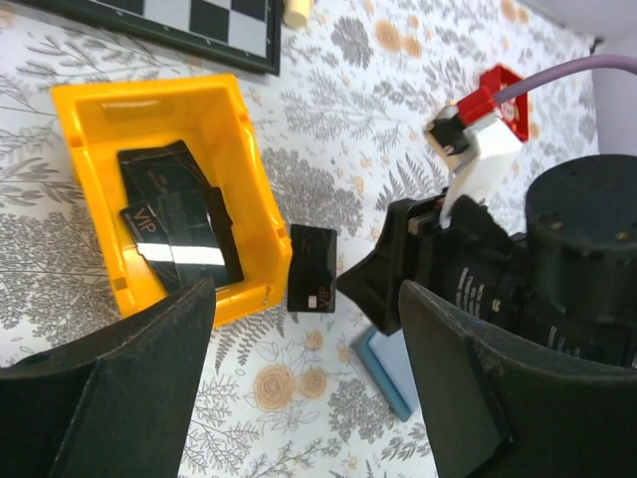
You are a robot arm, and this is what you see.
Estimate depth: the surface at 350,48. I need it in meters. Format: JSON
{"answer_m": 0.449}

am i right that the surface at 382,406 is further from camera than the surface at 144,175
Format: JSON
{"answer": true}

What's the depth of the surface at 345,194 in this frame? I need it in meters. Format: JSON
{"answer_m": 0.419}

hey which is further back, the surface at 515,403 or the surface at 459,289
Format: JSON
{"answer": "surface at 459,289"}

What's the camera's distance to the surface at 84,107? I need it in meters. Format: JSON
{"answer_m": 0.240}

